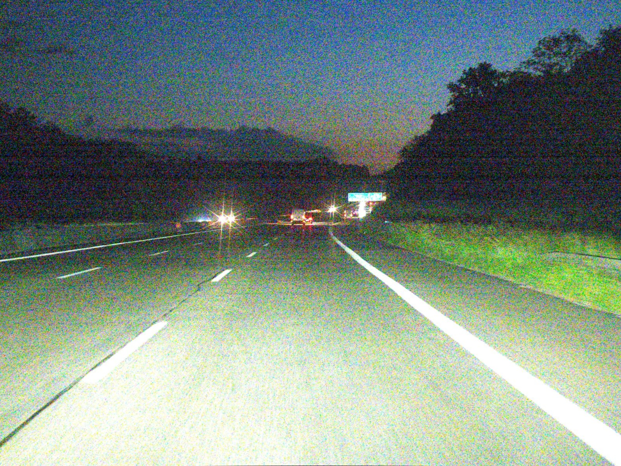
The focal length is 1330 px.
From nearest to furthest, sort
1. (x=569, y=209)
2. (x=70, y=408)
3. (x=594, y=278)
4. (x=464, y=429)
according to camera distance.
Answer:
(x=464, y=429)
(x=70, y=408)
(x=594, y=278)
(x=569, y=209)

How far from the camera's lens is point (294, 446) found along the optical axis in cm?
868

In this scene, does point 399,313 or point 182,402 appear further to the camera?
point 399,313

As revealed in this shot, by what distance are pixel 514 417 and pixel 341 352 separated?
14.7 feet

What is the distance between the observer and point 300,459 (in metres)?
8.19

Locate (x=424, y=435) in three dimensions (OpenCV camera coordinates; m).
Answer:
(0.79, 1.40, 9.22)

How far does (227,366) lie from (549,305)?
1073cm

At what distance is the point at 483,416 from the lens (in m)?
10.2

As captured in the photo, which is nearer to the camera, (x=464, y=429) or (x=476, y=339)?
(x=464, y=429)

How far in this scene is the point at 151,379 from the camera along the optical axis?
12.0 m

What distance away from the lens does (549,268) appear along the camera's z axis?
2790cm

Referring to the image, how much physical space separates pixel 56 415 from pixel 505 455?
3402 millimetres

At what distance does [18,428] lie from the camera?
30.5ft

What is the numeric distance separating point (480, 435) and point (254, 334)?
25.3 feet

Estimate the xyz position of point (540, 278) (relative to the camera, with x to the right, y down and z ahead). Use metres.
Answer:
(4.96, 0.97, 28.71)

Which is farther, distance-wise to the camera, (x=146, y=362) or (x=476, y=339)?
(x=476, y=339)

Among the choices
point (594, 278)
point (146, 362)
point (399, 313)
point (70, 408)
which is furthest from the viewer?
point (594, 278)

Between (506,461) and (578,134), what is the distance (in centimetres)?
4142

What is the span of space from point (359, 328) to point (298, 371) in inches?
192

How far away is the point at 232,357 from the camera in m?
14.1

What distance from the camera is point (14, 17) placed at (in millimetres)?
21017

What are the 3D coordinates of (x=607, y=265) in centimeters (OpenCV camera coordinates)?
(511, 55, 2285)

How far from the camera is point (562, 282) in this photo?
26168 millimetres
